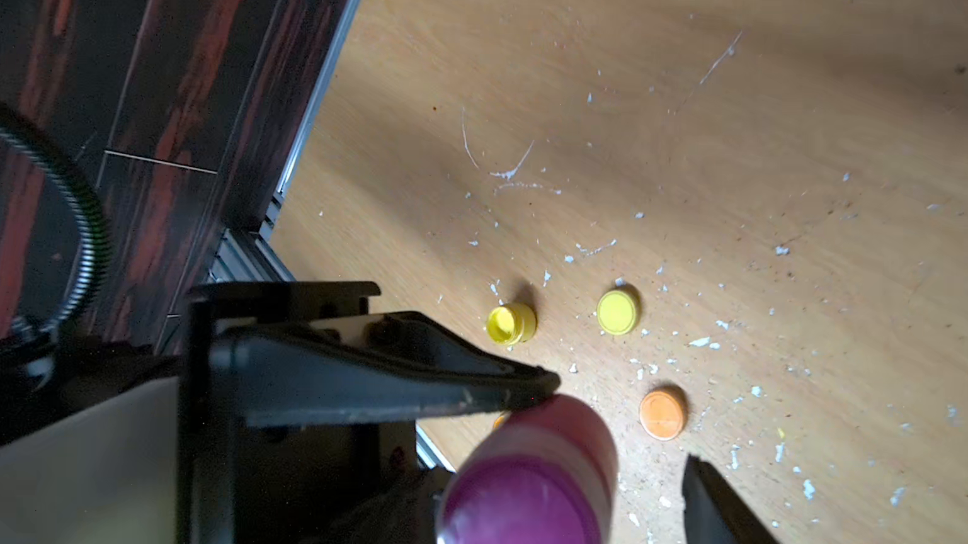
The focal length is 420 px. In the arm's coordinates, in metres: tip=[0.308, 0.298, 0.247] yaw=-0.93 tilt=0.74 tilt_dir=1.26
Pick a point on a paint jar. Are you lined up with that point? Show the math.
Paint jar: at (526, 532)
Where the gripper would land if lowered vertically: (550, 488)
Error right in the image ≈ 0.005 m, after correcting for the viewing angle (in raw pixels, the point is left of the landing spot)
Error up in the image ≈ 0.000 m
Image right, in the arm's axes = (cos(yaw), sin(yaw)) = (cos(-0.93), sin(-0.93)) = (0.598, -0.802)
Image up, in the arm's axes = (-sin(yaw), cos(yaw)) = (0.802, 0.598)
Move = error right × image right + error up × image up = 0.005 × (0.598, -0.802) + 0.000 × (0.802, 0.598) = (0.003, -0.004) m
Goal = tip + move = (0.308, 0.298) + (0.003, -0.004) = (0.311, 0.294) m
Length of the move = √(0.003² + (-0.004)²) = 0.005 m
Lined up (within 0.02 m)? 0.005 < 0.02, so yes
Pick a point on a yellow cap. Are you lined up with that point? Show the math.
Yellow cap: at (617, 311)
Where the gripper would land if lowered vertically: (550, 488)
Error right in the image ≈ -0.062 m, after correcting for the viewing angle (in raw pixels, the point is right of the landing spot)
Error up in the image ≈ 0.031 m
Image right, in the arm's axes = (cos(yaw), sin(yaw)) = (cos(-0.93), sin(-0.93)) = (0.598, -0.802)
Image up, in the arm's axes = (-sin(yaw), cos(yaw)) = (0.802, 0.598)
Move = error right × image right + error up × image up = -0.062 × (0.598, -0.802) + 0.031 × (0.802, 0.598) = (-0.012, 0.068) m
Goal = tip + move = (0.308, 0.298) + (-0.012, 0.068) = (0.296, 0.366) m
Length of the move = √((-0.012)² + 0.068²) = 0.069 m
Lined up (within 0.02 m)? 0.069 ≥ 0.02, so no
